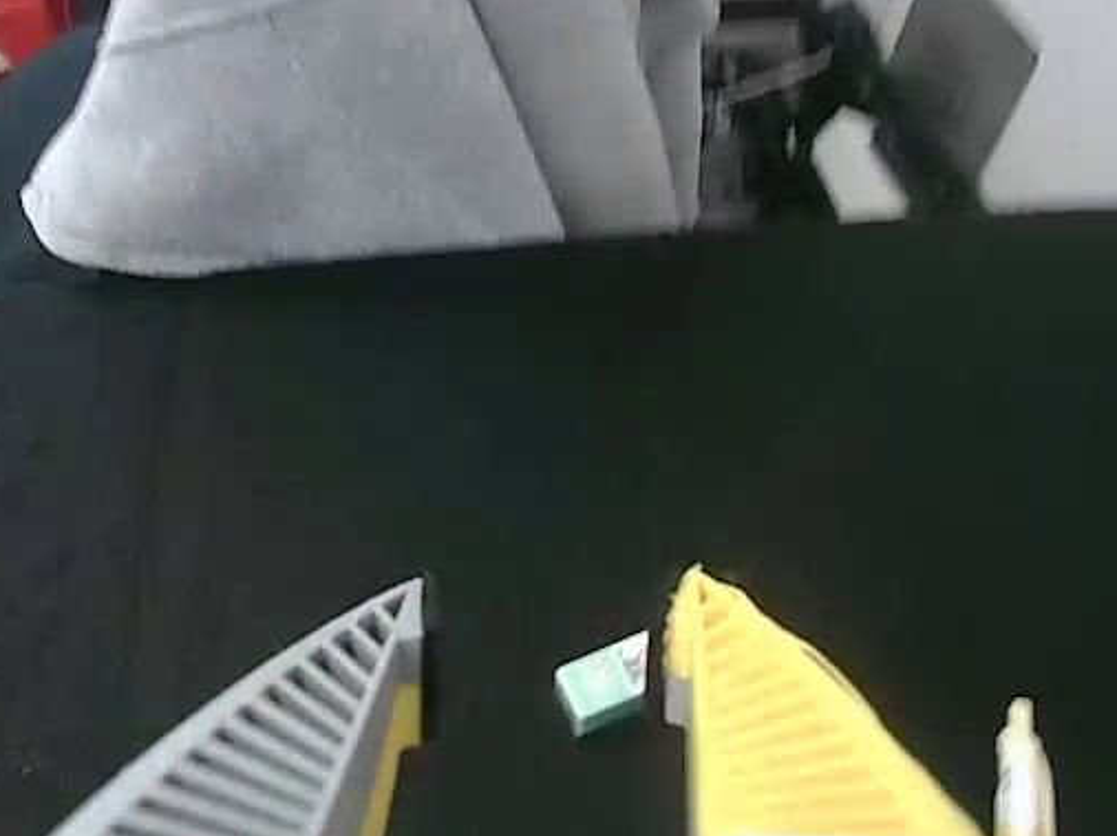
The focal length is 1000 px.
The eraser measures 0.026m across.
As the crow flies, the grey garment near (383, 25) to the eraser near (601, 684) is 0.218m.
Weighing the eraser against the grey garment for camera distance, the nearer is the eraser.
